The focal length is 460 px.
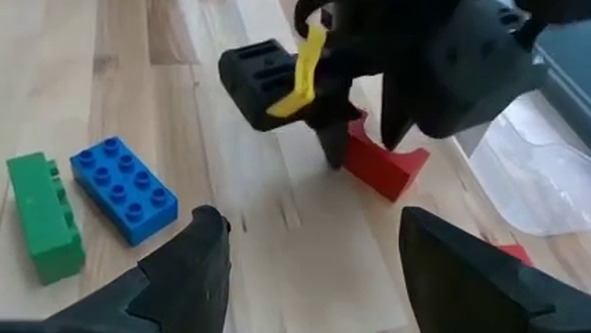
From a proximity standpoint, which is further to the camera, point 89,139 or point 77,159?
point 89,139

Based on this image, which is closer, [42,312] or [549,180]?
[42,312]

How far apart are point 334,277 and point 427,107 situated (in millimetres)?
112

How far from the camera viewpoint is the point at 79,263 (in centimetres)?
23.3

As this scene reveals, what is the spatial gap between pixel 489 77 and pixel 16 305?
0.251 metres

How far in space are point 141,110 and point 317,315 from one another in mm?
189

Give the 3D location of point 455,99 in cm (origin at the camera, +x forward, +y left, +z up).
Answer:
(20.6, -7.1, 3.0)

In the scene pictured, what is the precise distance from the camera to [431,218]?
98 mm

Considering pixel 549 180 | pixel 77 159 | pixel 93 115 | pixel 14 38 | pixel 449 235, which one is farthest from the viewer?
pixel 14 38

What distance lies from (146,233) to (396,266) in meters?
0.151

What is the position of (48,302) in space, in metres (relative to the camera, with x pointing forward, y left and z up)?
(0.225, 0.126, -0.070)

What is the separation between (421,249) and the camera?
0.308 feet

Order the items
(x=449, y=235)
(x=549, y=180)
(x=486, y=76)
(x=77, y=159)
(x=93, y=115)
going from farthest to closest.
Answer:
(x=93, y=115)
(x=549, y=180)
(x=77, y=159)
(x=486, y=76)
(x=449, y=235)

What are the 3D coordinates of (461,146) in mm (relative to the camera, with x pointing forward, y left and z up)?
(364, -129, 16)

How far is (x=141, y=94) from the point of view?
1.100 ft

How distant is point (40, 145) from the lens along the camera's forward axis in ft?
0.940

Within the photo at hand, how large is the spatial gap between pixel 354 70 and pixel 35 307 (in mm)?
204

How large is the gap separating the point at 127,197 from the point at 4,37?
205mm

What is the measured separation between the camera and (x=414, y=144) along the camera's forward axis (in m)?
0.360

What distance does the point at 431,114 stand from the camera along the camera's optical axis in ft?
0.729

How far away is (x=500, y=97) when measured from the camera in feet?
0.692

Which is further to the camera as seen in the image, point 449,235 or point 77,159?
point 77,159

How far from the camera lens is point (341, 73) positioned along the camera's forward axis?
0.243 metres
